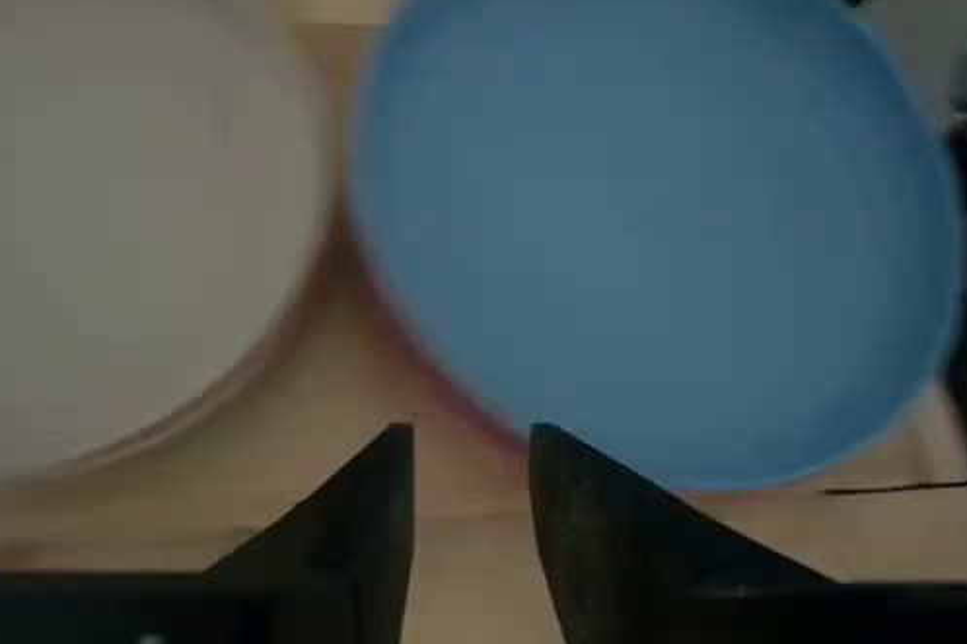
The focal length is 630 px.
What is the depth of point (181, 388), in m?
0.213
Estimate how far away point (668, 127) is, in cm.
24.6
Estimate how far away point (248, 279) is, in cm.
22.8
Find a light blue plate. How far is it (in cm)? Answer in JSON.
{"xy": [660, 226], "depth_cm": 23.5}
